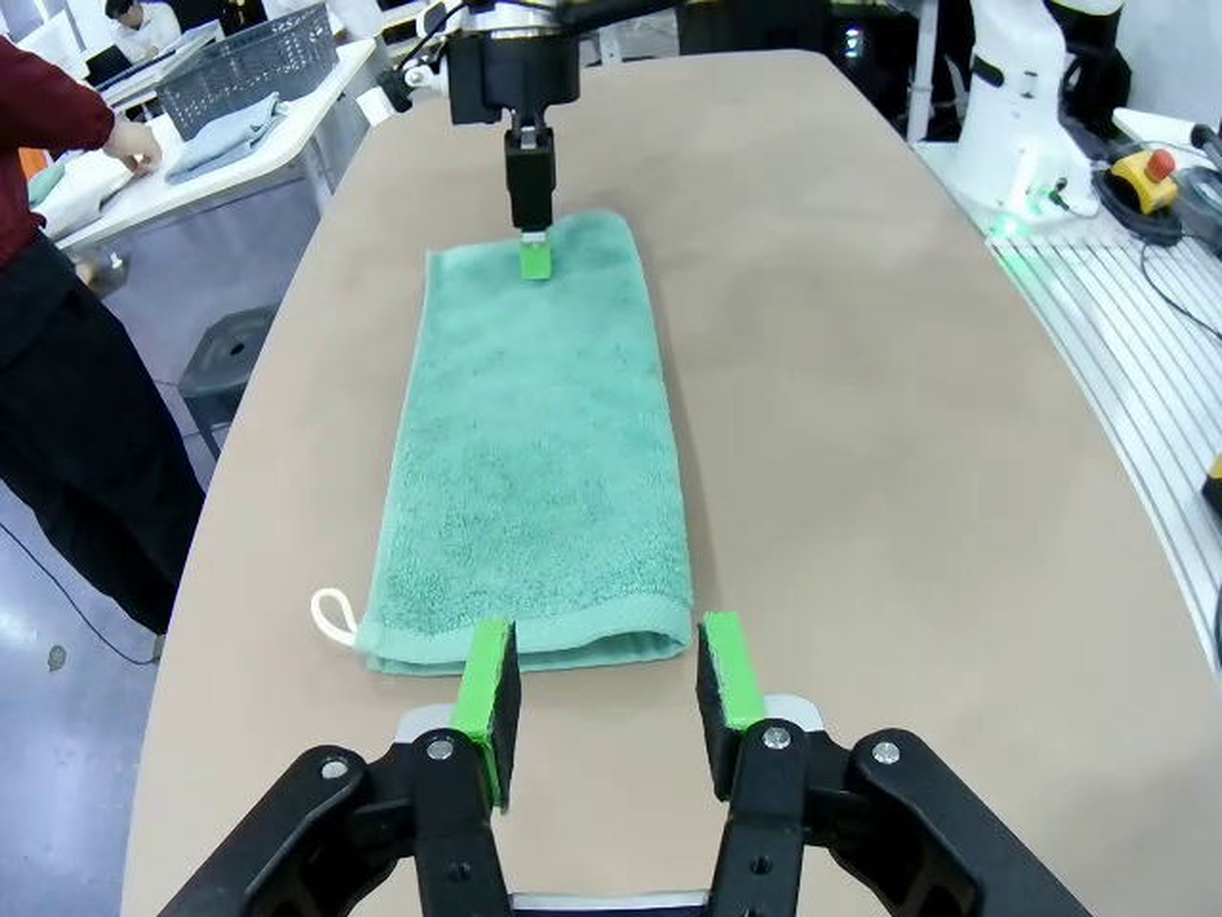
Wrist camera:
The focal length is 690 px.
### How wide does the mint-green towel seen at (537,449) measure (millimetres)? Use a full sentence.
Edge to edge, the mint-green towel seen at (537,449) spans 173 mm.

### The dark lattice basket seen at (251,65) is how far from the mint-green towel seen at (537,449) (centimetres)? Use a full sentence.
The real-world distance between the mint-green towel seen at (537,449) and the dark lattice basket seen at (251,65) is approximately 98.1 cm.

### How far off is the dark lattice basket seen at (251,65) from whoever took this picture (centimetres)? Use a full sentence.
The distance between the lens and the dark lattice basket seen at (251,65) is 89.5 cm.

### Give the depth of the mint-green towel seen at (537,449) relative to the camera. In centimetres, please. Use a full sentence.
The mint-green towel seen at (537,449) lies at roughly 40.7 cm from the camera.

